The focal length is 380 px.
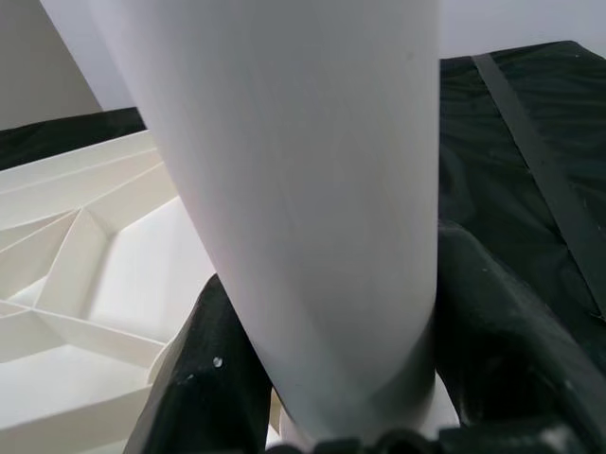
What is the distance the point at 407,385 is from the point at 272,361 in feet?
0.076

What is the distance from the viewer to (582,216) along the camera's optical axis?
0.244 m

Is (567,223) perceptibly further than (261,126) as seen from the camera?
Yes

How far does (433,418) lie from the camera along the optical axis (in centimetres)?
7.4

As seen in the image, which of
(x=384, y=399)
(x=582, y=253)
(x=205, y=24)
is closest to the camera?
(x=205, y=24)

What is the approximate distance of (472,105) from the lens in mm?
401

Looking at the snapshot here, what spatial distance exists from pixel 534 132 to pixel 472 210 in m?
0.156

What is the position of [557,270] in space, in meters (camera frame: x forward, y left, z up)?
(0.208, -0.137, -0.026)

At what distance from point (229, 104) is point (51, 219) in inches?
11.23

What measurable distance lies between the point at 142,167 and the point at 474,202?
0.261 m

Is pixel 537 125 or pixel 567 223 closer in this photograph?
pixel 567 223

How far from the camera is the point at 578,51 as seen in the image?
1.449 feet

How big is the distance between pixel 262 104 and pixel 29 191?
0.327 meters

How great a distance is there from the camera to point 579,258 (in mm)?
211

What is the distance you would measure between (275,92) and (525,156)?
0.328 m

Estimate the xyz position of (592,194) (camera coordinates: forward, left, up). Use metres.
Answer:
(0.266, -0.199, 0.020)

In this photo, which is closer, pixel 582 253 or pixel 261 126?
pixel 261 126

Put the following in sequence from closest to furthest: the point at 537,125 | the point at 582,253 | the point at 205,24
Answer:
the point at 205,24 < the point at 582,253 < the point at 537,125

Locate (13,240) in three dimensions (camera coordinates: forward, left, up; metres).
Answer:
(0.261, 0.199, -0.012)

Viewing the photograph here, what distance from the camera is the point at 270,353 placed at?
60mm

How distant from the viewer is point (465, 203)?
26.1 centimetres

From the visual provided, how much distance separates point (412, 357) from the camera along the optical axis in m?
0.062

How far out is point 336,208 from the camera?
0.052 meters
